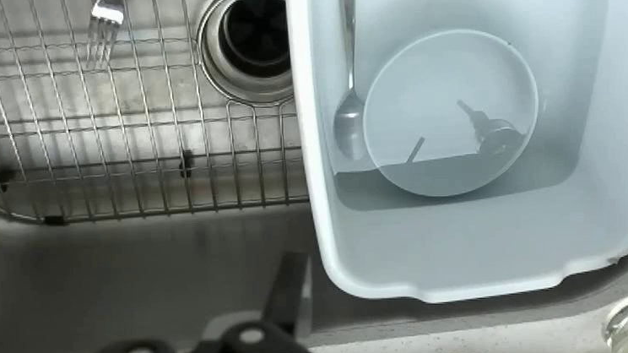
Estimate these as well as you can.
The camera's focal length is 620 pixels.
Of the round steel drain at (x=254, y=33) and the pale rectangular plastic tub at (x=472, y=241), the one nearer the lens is the pale rectangular plastic tub.
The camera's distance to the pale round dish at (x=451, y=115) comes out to 588 millimetres.
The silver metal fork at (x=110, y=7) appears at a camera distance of 601 millimetres.
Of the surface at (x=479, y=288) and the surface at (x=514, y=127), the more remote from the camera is the surface at (x=514, y=127).
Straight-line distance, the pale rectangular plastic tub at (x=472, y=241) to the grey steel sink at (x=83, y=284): 379 millimetres.
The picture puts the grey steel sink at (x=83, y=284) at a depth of 624 millimetres.
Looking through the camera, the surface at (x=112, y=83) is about 658 millimetres away.
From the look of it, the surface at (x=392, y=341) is 591 millimetres from the camera.
